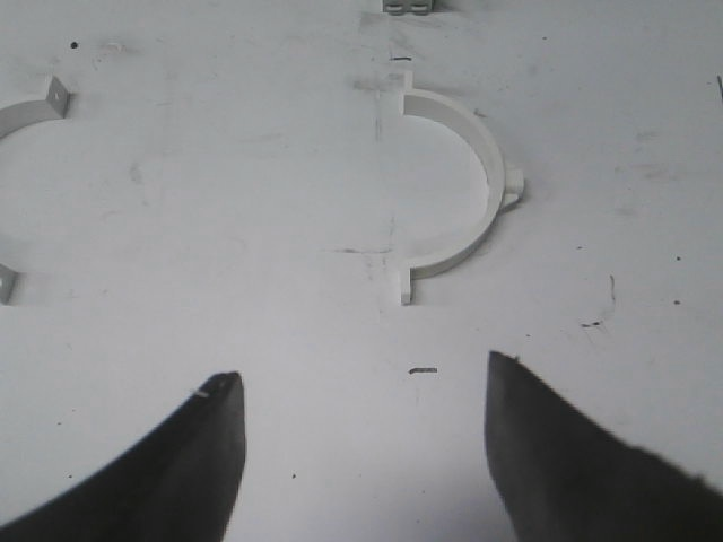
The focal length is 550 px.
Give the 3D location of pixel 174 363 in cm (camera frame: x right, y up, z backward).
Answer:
(-10.3, -5.9, -31.5)

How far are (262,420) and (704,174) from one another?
0.986 ft

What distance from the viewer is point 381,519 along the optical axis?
0.923 ft

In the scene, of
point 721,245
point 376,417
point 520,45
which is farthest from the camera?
point 520,45

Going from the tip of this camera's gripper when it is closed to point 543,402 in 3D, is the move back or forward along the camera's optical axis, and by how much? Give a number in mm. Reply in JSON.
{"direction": "back", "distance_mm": 22}

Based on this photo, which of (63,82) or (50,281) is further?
(63,82)

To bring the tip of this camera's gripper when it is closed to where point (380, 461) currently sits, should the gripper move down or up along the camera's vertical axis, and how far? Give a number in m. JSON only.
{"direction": "down", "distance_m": 0.074}

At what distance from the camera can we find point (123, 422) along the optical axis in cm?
30.4

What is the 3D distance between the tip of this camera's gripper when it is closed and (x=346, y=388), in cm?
19.3

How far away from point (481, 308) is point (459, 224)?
0.179 ft

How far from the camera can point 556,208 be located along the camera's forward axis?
1.114 ft

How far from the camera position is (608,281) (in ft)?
1.05

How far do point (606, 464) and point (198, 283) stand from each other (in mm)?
286

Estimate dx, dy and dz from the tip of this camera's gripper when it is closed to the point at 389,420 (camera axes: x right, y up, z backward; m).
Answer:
(0.014, -0.055, -0.182)

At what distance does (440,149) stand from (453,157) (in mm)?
10

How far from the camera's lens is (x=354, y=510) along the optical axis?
11.15 inches

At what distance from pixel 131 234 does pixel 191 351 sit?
8.6 centimetres

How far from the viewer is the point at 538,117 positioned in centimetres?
36.3

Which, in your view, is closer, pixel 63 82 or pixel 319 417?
pixel 319 417

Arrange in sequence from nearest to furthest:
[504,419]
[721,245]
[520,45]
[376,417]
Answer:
[504,419] → [376,417] → [721,245] → [520,45]

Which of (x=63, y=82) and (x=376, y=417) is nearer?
(x=376, y=417)

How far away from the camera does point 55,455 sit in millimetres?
299

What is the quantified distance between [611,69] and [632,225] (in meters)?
0.11

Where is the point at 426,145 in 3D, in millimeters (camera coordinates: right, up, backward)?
(44, 73, -360)

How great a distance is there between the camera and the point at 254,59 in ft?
1.28

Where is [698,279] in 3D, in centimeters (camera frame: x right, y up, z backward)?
(19.4, -1.2, -31.9)

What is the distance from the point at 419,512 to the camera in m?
0.28
